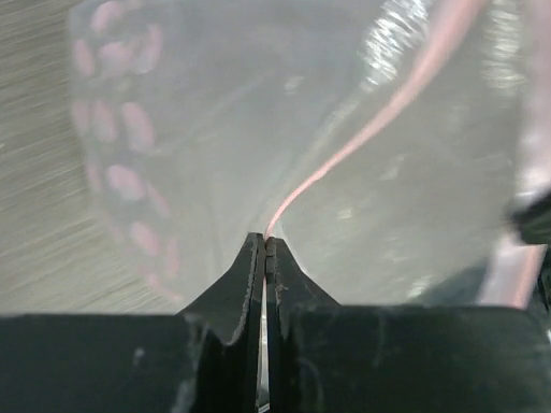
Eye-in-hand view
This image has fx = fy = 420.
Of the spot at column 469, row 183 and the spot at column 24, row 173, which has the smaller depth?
the spot at column 24, row 173
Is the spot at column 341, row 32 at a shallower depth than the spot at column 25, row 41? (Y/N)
N
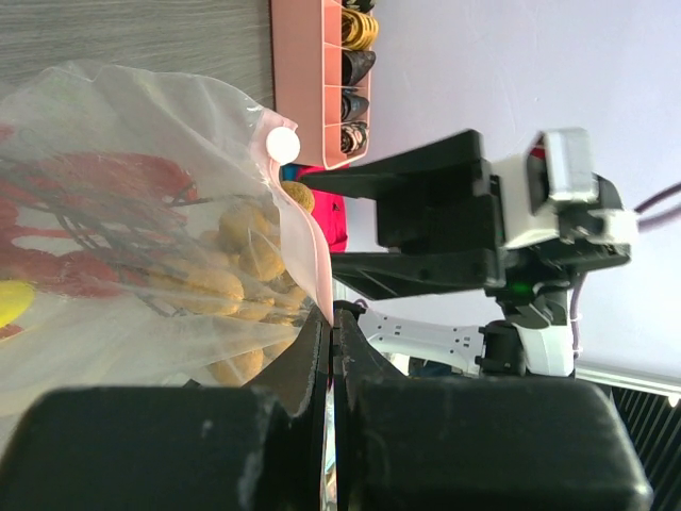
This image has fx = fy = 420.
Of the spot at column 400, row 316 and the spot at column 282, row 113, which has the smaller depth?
the spot at column 282, row 113
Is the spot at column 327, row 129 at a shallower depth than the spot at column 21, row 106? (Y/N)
N
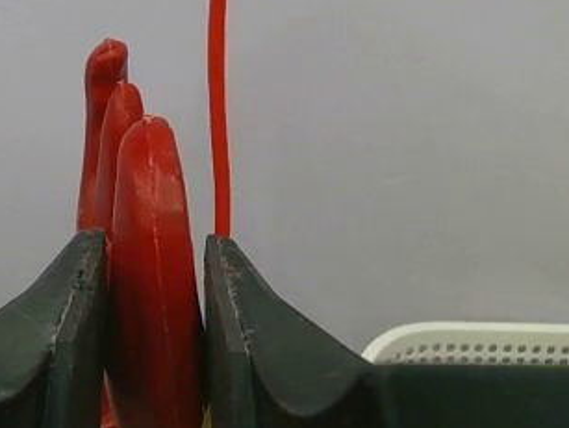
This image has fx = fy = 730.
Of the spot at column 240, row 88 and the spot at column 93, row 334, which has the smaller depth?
the spot at column 93, row 334
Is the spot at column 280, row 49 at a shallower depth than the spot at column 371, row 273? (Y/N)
Y
